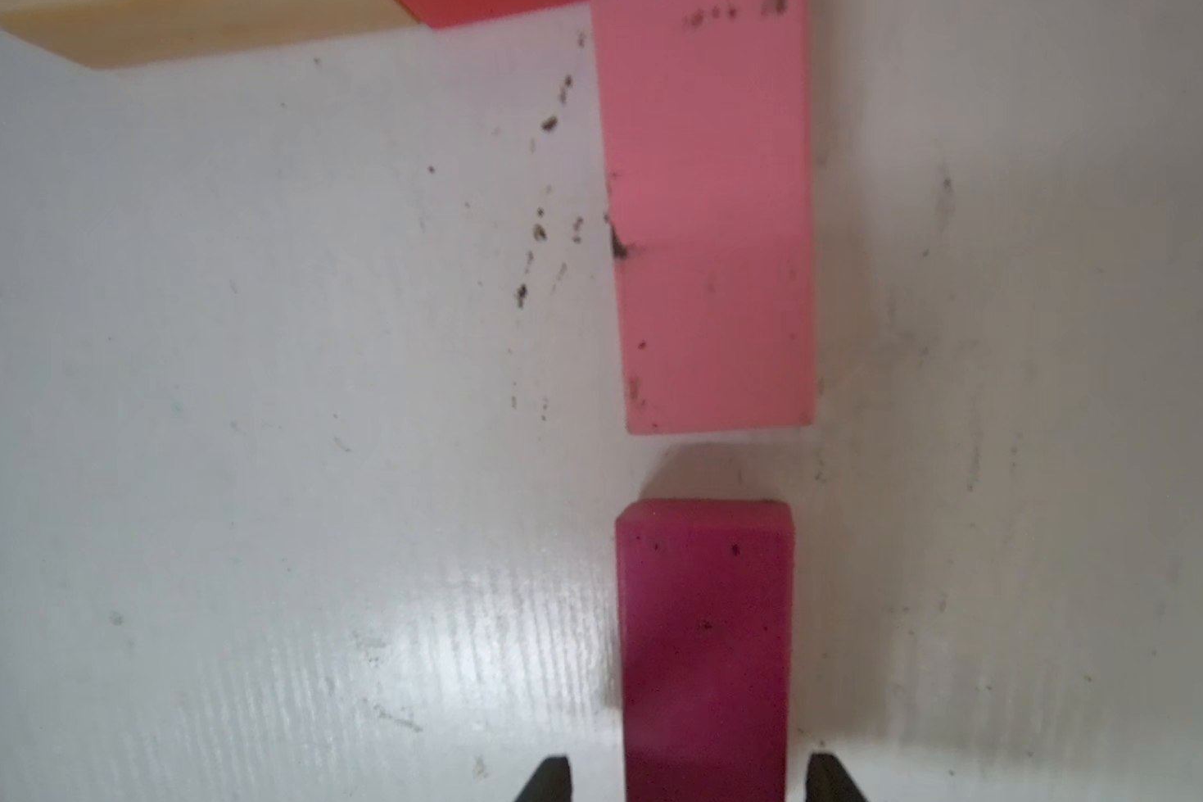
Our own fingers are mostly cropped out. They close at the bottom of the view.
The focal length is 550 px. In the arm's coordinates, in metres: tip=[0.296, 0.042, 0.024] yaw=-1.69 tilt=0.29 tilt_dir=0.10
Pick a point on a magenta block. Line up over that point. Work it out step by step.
Magenta block: pixel (703, 671)
Spot straight below the gripper: (681, 786)
Gap right in the picture ≈ 0.004 m
Gap up in the picture ≈ 0.021 m
Picture right, in the arm's axes = (cos(yaw), sin(yaw)) = (cos(-1.69), sin(-1.69)) = (-0.119, -0.993)
Picture up, in the arm's axes = (-sin(yaw), cos(yaw)) = (0.993, -0.119)
Move = gap right × picture right + gap up × picture up = 0.004 × (-0.119, -0.993) + 0.021 × (0.993, -0.119) = (0.020, -0.006) m
Target = tip + move = (0.296, 0.042) + (0.020, -0.006) = (0.316, 0.036) m
Distance to move = √(0.020² + (-0.006)²) = 0.021 m
Already lined up (within 0.02 m)? 0.021 ≥ 0.02, so no
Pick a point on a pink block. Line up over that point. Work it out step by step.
Pink block: pixel (711, 220)
Spot straight below the gripper: (681, 786)
Gap right in the picture ≈ 0.004 m
Gap up in the picture ≈ 0.088 m
Picture right, in the arm's axes = (cos(yaw), sin(yaw)) = (cos(-1.69), sin(-1.69)) = (-0.119, -0.993)
Picture up, in the arm's axes = (-sin(yaw), cos(yaw)) = (0.993, -0.119)
Move = gap right × picture right + gap up × picture up = 0.004 × (-0.119, -0.993) + 0.088 × (0.993, -0.119) = (0.087, -0.014) m
Target = tip + move = (0.296, 0.042) + (0.087, -0.014) = (0.383, 0.028) m
Distance to move = √(0.087² + (-0.014)²) = 0.088 m
Already lined up (within 0.02 m)? 0.088 ≥ 0.02, so no
